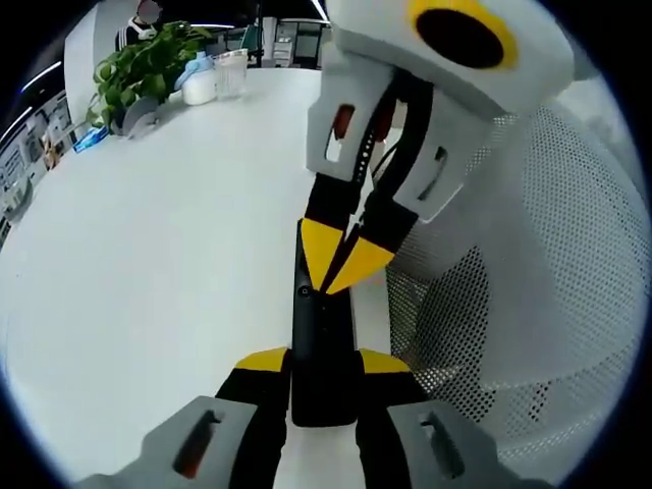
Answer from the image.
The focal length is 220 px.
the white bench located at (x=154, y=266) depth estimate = 13.9 cm
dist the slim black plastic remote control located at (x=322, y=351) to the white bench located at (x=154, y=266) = 15.0 cm
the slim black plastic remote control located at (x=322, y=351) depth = 10.8 cm
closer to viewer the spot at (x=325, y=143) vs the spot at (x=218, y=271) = the spot at (x=325, y=143)
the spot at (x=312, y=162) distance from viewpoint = 8.2 cm
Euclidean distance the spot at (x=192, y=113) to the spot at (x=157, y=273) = 44.0 cm
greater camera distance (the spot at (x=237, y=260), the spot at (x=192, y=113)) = the spot at (x=192, y=113)
